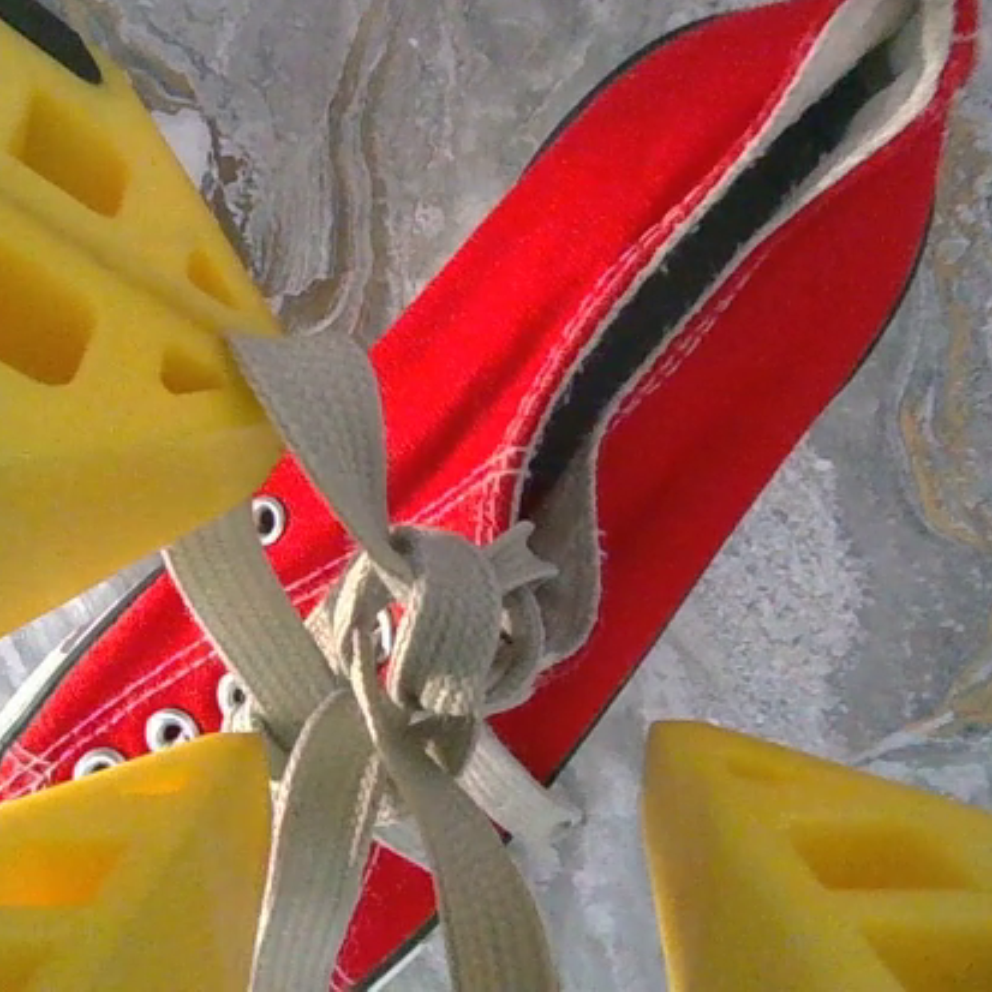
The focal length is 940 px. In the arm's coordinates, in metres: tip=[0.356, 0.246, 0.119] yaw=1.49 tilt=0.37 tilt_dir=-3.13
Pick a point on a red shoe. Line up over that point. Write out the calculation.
Red shoe: pixel (697, 258)
Spot straight below the gripper: (458, 771)
Offset right in the picture ~ 0.032 m
Offset up in the picture ~ 0.054 m
Picture right, in the arm's axes = (cos(yaw), sin(yaw)) = (cos(1.49), sin(1.49)) = (0.081, 0.997)
Picture up, in the arm's axes = (-sin(yaw), cos(yaw)) = (-0.997, 0.081)
Move = offset right * picture right + offset up * picture up = 0.032 * (0.081, 0.997) + 0.054 * (-0.997, 0.081) = (-0.051, 0.036) m
Goal = tip + move = (0.356, 0.246) + (-0.051, 0.036) = (0.305, 0.282) m
Distance to move = sqrt((-0.051)**2 + 0.036**2) = 0.062 m
Lined up before the move (within 0.02 m)? 0.062 >= 0.02, so no
